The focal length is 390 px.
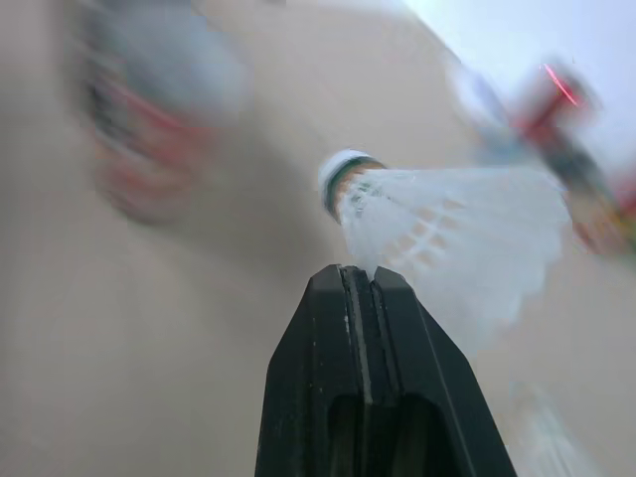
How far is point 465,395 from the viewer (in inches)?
2.34

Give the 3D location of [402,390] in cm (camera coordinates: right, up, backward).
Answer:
(1.3, -2.2, -5.7)

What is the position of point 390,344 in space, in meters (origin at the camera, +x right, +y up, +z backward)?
(0.012, -0.017, -0.064)

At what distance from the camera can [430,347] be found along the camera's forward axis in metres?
0.06

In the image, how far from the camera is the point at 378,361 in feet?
0.20

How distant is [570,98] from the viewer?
53.3 centimetres

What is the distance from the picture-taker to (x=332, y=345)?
6.3 cm

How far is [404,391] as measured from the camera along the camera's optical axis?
0.06 meters

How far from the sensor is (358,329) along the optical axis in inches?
2.64

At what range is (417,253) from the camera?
12.4 cm

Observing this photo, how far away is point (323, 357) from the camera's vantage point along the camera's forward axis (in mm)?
61
